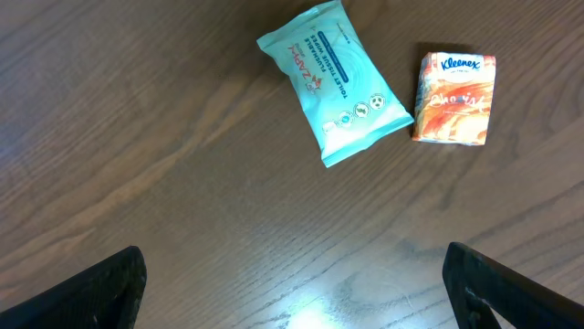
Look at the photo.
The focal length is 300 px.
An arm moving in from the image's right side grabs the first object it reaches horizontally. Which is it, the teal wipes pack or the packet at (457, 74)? the packet
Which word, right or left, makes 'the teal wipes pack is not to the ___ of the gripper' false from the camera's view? right
